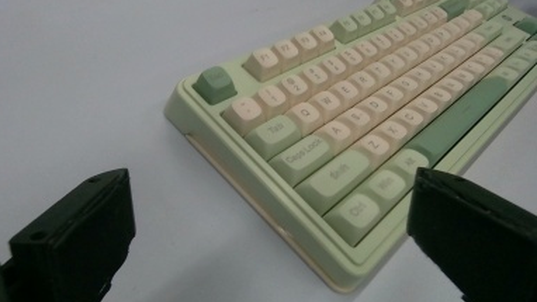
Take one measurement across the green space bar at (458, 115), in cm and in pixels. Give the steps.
Real span ≈ 1.6 cm
Edge pixels: (450, 107), (470, 127)
Span in the image = √((470 − 450)² + (127 − 107)²) = 28 px
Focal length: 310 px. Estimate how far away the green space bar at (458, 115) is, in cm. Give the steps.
Distance from the camera = focal length × real span ÷ span in the image = 310 × 1.6 ÷ 28 = 17.7 cm
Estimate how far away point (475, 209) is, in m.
0.069
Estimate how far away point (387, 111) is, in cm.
18.2
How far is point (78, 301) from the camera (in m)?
0.065
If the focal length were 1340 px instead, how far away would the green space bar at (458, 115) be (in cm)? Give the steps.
Distance from the camera = focal length × real span ÷ span in the image = 1340 × 1.6 ÷ 28 = 76.6 cm
